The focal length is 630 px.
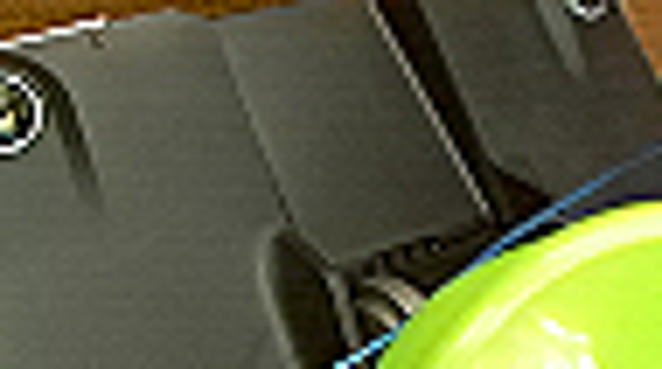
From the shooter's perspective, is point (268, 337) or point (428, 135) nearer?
point (268, 337)

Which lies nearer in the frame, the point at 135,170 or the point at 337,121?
the point at 135,170

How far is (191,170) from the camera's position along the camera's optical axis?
0.45 meters

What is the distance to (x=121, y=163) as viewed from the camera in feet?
1.41

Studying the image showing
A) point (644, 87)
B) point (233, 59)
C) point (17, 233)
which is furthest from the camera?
point (644, 87)

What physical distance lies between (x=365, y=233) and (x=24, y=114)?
273 mm

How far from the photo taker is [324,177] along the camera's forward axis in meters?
0.52

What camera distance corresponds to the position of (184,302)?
415 millimetres

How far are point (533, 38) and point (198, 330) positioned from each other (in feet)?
1.35

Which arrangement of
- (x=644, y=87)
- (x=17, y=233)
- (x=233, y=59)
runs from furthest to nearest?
(x=644, y=87) → (x=233, y=59) → (x=17, y=233)

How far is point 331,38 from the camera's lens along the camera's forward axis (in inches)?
22.85

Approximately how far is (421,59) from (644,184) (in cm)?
23.4

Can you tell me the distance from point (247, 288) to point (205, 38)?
0.20 meters

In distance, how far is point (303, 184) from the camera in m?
0.51

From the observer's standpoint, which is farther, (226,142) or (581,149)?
(581,149)

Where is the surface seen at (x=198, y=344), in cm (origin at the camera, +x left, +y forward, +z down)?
(8.8, 40.9, 10.7)

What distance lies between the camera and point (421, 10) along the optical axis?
0.58 metres

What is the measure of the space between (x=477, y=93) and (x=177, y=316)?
0.32m

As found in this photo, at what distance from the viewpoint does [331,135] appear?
541mm

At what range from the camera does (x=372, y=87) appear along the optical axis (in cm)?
57.6

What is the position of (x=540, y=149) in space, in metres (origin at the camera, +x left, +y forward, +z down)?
(-0.178, 0.584, -0.029)

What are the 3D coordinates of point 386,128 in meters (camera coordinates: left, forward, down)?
(-0.046, 0.564, -0.048)

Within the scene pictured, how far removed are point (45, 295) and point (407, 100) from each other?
351mm
